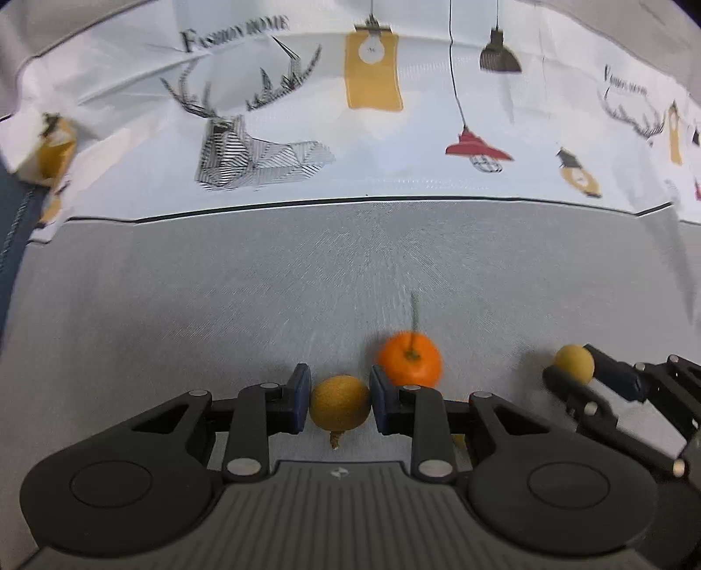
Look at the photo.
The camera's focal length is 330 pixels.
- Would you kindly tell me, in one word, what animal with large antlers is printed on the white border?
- Deer
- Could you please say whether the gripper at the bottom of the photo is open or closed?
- Partly open, with something between its jaws.
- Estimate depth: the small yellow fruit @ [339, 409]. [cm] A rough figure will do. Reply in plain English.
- About 13cm from the camera.
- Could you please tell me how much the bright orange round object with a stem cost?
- Sorry, the photo can't show that.
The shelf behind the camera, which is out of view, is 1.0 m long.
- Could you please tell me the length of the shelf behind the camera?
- The shelf behind the camera is 1.0 m long.
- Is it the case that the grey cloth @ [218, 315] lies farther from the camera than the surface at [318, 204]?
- no
